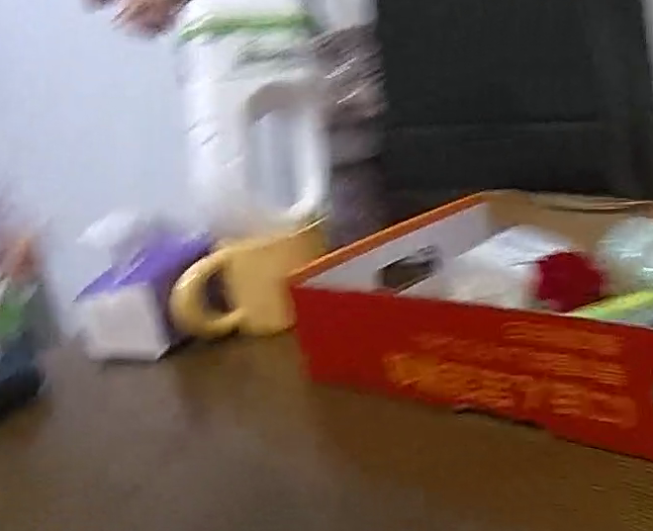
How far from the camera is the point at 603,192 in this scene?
56.8cm

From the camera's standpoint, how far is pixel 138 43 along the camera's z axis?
1.291 m

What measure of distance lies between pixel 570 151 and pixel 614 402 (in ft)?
1.040

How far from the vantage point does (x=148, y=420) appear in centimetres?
49.6

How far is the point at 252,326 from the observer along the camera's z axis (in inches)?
24.00

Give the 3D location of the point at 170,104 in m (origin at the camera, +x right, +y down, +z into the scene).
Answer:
(-0.280, -0.292, 1.274)

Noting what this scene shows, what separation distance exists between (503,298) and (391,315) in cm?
12.2

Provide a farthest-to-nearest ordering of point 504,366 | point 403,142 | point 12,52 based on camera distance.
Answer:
point 12,52, point 403,142, point 504,366

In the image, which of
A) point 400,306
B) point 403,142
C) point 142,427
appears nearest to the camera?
point 400,306

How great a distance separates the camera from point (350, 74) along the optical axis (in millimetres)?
761

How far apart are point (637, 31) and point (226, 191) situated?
37.0 centimetres

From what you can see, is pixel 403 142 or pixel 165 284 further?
pixel 403 142

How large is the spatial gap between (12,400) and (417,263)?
36.2 centimetres

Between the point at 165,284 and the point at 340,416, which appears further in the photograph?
the point at 165,284

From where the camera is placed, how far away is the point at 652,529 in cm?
26.5

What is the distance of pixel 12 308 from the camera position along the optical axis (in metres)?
1.915

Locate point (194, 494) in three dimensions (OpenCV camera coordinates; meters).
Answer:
(-0.075, 0.121, 0.384)

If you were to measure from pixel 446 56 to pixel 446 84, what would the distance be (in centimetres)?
2.6

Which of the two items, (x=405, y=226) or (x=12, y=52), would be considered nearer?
(x=405, y=226)

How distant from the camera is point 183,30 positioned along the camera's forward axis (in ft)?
1.969

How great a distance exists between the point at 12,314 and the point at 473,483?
1844mm

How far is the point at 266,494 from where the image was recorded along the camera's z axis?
365 mm

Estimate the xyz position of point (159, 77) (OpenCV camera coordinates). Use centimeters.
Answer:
(-30.4, -34.4, 127.8)
